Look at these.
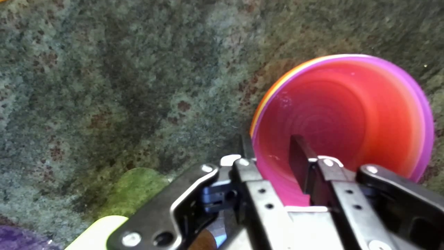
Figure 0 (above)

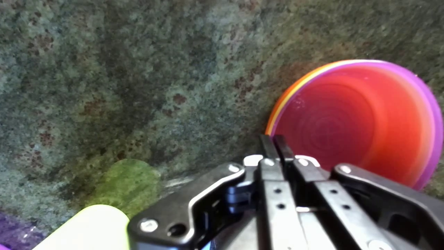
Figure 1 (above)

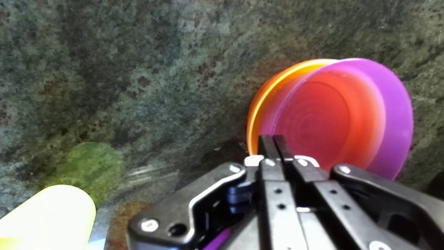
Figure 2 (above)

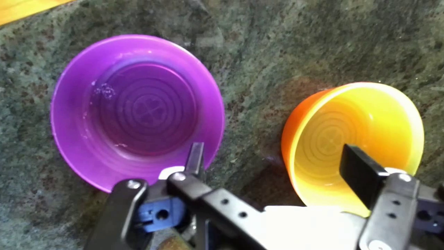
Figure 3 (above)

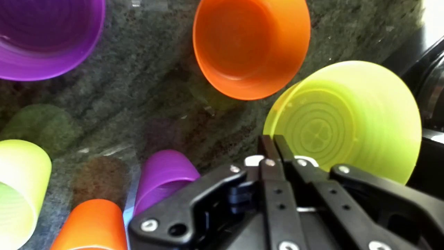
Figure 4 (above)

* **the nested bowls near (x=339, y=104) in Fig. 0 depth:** 20cm
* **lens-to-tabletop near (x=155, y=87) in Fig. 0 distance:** 22cm
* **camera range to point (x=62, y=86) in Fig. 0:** 22cm
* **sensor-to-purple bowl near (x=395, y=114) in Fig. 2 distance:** 18cm
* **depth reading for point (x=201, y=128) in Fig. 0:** 23cm
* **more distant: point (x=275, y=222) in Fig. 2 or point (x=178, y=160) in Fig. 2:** point (x=178, y=160) in Fig. 2
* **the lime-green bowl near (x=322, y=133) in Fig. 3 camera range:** 26cm
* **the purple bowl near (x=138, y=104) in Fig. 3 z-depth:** 22cm
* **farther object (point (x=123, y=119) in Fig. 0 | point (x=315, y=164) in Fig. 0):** point (x=123, y=119) in Fig. 0
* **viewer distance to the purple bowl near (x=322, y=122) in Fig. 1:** 21cm
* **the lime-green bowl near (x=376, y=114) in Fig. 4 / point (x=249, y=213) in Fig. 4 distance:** 13cm
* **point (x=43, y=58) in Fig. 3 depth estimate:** 20cm
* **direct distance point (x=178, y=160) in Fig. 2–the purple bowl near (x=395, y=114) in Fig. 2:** 19cm
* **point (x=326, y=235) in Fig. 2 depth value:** 8cm
